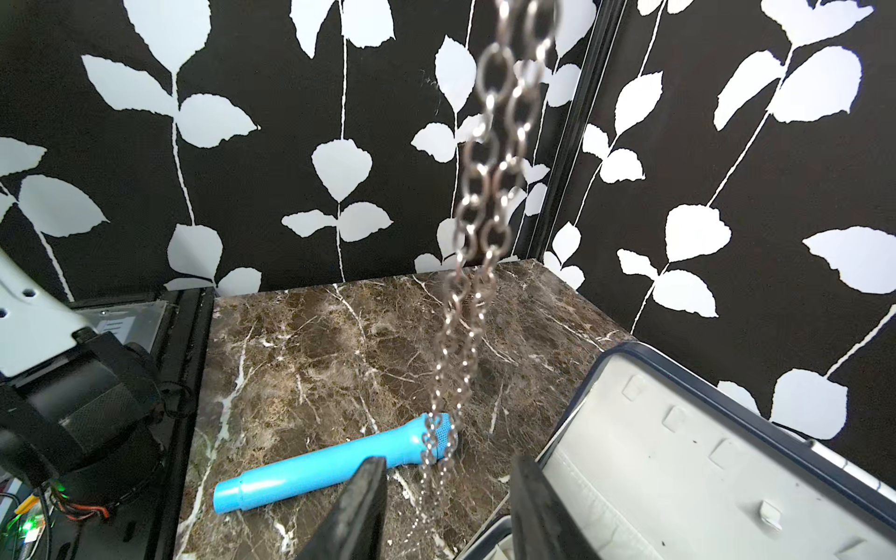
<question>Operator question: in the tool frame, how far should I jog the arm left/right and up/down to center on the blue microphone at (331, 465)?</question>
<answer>11.3 cm to the left / 19.7 cm down</answer>
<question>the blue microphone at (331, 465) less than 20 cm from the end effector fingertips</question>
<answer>No</answer>
